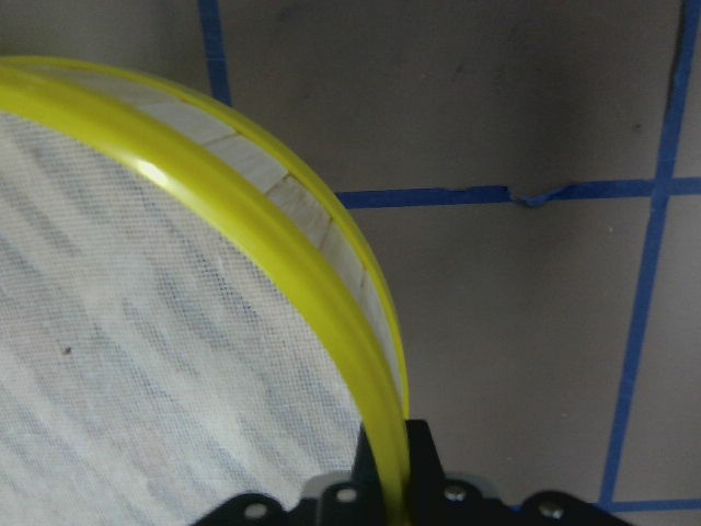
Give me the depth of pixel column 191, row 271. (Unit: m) The camera is 0.139 metres from pixel column 191, row 271.
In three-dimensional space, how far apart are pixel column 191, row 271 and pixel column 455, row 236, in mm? roughly 185 millimetres
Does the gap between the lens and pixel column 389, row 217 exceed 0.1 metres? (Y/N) Y
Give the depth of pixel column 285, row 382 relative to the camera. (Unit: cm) Its depth is about 14.9 centimetres.
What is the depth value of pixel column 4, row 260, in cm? Looks like 13.9 centimetres.
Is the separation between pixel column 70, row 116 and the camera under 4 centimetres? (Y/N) N
